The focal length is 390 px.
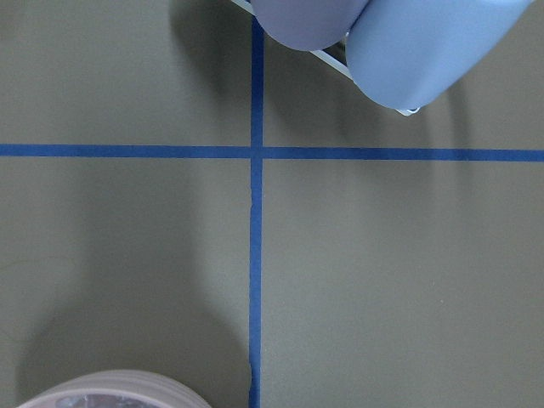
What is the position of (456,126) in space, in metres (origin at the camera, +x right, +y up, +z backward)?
(0.157, 0.066, -0.337)

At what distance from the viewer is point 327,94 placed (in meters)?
0.332

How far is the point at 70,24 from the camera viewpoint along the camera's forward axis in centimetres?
32.2

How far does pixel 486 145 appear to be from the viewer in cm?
33.9

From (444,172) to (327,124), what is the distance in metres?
0.110

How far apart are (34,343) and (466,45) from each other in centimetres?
38.7

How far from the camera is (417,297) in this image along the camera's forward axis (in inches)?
13.54

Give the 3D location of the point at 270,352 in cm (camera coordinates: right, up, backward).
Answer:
(-0.2, -13.0, -34.2)

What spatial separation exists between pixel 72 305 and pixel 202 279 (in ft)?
0.369

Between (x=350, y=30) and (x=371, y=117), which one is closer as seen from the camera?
(x=350, y=30)

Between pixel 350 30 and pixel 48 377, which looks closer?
pixel 350 30

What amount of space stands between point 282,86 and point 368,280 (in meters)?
0.182

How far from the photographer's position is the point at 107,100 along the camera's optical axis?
1.071 feet

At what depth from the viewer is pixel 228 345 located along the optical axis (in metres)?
0.341

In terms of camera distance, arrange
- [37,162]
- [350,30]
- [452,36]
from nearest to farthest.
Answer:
[452,36] → [350,30] → [37,162]

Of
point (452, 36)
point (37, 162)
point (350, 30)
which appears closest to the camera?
point (452, 36)

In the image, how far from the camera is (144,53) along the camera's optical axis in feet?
1.067

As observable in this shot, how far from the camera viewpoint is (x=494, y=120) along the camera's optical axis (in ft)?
1.108

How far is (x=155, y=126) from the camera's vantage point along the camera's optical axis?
32.9cm

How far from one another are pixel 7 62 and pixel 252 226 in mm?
244

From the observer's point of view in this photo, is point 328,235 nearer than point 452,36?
No

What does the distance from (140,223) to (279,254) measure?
0.120 metres

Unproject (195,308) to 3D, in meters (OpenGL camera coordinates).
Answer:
(-0.066, -0.091, -0.338)
